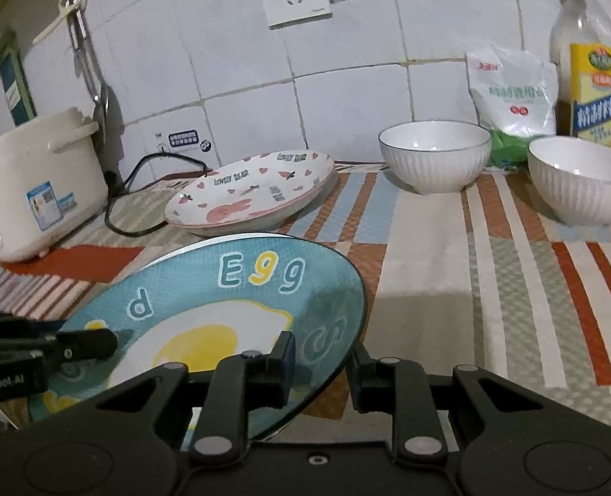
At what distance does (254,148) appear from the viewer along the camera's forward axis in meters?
0.51

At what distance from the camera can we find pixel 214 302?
0.23 metres

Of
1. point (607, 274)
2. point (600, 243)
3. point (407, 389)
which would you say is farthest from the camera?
point (600, 243)

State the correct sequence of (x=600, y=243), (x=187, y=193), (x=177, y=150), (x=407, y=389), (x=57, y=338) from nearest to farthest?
1. (x=407, y=389)
2. (x=57, y=338)
3. (x=600, y=243)
4. (x=187, y=193)
5. (x=177, y=150)

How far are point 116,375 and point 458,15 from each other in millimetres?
481

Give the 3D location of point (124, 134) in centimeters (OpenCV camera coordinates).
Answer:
(-33.4, -21.3, 57.2)

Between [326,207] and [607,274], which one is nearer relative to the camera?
[607,274]

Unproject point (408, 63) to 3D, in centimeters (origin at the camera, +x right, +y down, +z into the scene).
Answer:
(12.4, -22.7, 38.0)

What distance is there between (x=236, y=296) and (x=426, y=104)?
13.27 inches

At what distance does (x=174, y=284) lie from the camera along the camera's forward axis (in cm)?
23.6

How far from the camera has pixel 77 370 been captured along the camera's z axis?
0.18 m

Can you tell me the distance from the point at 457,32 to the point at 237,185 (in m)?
0.34

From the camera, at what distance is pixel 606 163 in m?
0.24

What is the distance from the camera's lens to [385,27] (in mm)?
363

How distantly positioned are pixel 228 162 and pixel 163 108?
14.9 cm

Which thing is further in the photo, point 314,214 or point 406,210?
point 314,214

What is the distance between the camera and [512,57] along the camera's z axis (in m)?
0.32

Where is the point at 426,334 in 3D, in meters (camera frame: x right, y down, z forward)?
(0.071, 0.050, 0.195)

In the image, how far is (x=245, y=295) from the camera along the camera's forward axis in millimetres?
225

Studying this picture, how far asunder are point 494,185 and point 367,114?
0.619 ft

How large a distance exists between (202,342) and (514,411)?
0.17 meters

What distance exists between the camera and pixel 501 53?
1.074 ft

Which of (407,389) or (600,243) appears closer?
(407,389)
